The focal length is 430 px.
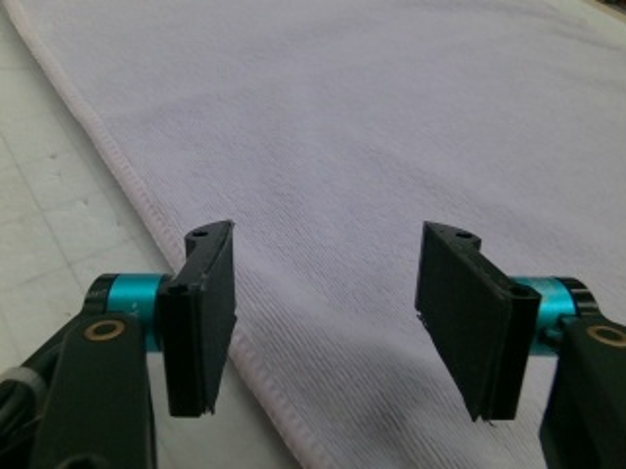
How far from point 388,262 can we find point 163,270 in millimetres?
75

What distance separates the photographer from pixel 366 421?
113mm

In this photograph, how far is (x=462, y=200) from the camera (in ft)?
0.595

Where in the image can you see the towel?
(417, 118)

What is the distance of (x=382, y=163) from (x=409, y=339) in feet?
0.267

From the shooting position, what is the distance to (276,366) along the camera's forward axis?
11.7 cm

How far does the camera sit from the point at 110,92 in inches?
6.85

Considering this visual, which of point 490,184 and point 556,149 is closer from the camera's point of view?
point 490,184

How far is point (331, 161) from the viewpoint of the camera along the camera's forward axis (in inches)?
7.01

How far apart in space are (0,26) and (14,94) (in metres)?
0.056

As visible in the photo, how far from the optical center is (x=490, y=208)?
0.596ft

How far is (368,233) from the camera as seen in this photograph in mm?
157

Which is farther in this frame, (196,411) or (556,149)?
(556,149)

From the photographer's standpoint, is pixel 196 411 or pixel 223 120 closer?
pixel 196 411

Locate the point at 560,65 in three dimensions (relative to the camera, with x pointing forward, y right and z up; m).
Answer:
(0.294, 0.166, 0.114)

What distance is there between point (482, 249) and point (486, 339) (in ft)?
0.320

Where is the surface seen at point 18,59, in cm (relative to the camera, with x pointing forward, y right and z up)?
(17.5, -12.8, 7.6)

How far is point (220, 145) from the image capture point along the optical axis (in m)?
0.168
